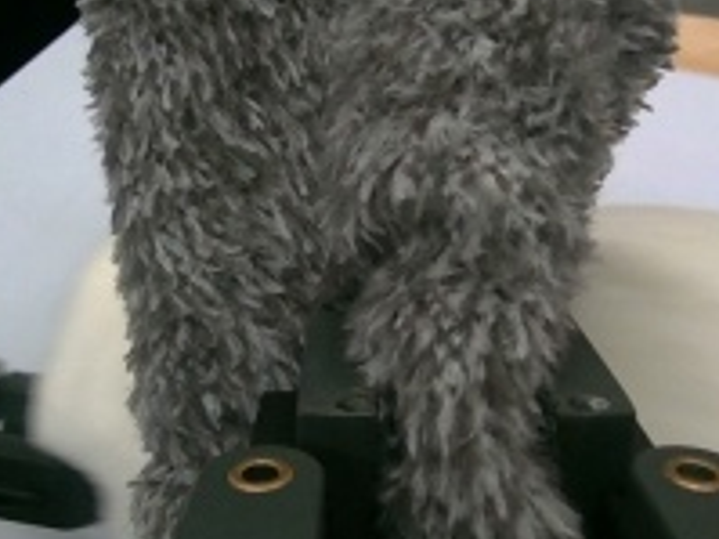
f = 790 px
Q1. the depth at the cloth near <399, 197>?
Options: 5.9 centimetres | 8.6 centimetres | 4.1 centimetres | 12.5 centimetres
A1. 8.6 centimetres

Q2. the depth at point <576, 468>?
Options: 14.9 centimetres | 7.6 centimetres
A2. 7.6 centimetres

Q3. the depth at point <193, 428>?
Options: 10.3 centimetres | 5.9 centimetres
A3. 10.3 centimetres

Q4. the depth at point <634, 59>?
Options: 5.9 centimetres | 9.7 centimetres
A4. 9.7 centimetres

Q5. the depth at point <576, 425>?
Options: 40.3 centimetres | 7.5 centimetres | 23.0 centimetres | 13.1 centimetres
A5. 7.5 centimetres

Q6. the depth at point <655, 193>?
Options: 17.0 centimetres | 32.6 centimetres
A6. 32.6 centimetres

